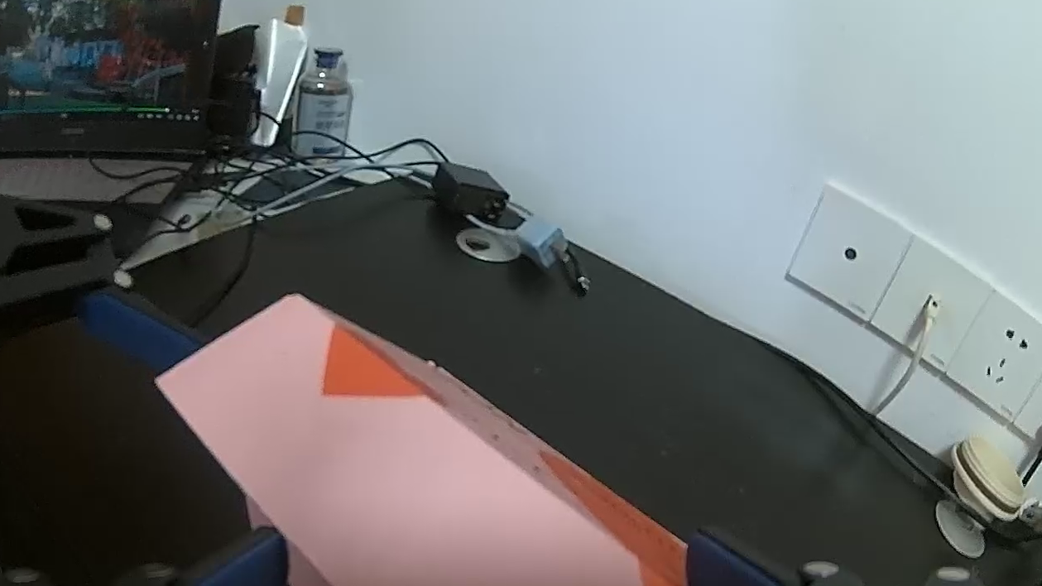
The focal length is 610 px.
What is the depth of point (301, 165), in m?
0.670
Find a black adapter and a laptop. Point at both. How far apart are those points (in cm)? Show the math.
Black adapter: pixel (468, 190), depth ~ 55.4 cm
Laptop: pixel (90, 60), depth ~ 52.2 cm
Gap across the image ~ 47.8 cm
Depth gap = 55.4 - 52.2 = 3.2 cm
Total distance = sqrt(gap across the image**2 + depth gap**2) = sqrt(47.8**2 + 3.2**2) = 47.9 cm
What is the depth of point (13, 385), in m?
0.297
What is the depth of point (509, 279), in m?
0.505
